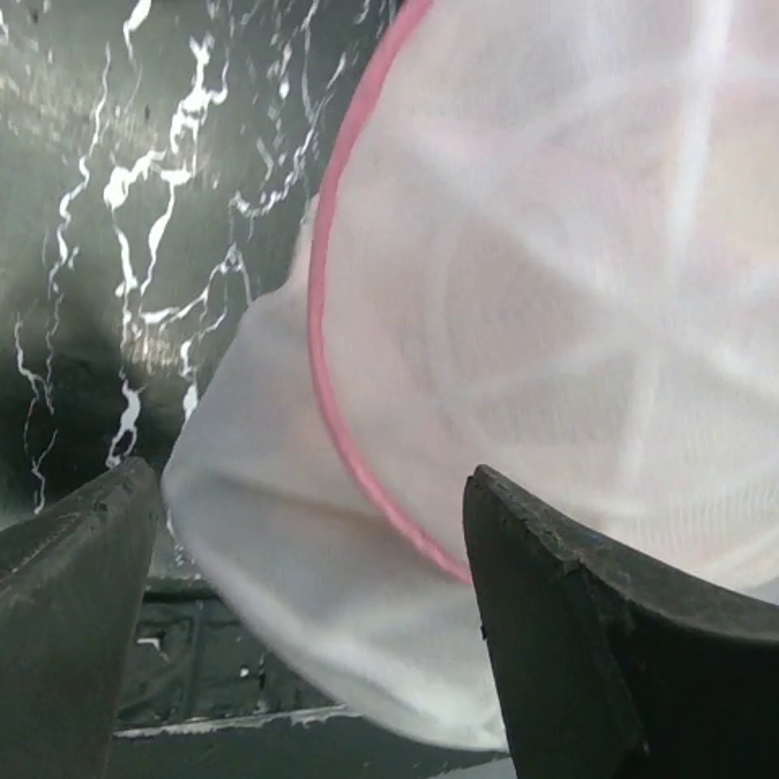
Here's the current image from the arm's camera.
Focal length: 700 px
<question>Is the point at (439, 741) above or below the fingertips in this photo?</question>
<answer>below</answer>
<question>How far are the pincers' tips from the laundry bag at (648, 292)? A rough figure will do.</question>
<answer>around 8 centimetres</answer>
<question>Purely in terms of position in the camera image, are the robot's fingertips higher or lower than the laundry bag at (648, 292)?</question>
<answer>lower</answer>
